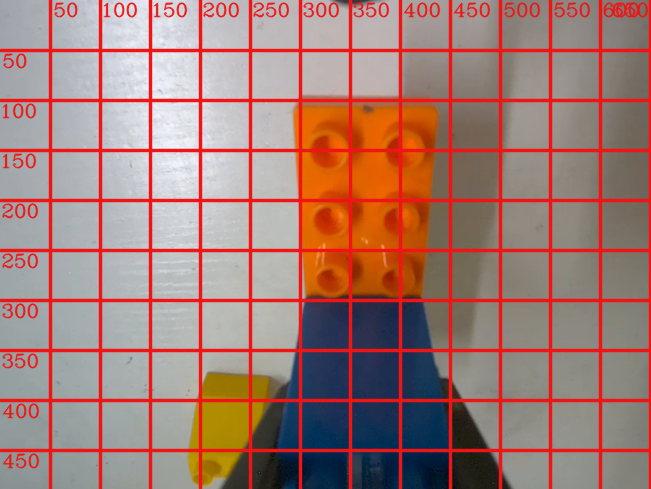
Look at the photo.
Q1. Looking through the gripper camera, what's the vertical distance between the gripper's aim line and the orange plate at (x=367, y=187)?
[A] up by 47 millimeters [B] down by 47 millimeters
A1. [A]

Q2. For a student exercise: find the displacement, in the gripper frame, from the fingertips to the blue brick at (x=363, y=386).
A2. right by 1 millimeter, up by 18 millimeters, back by 8 millimeters

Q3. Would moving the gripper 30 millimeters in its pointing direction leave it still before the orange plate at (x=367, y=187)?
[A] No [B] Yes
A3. [A]

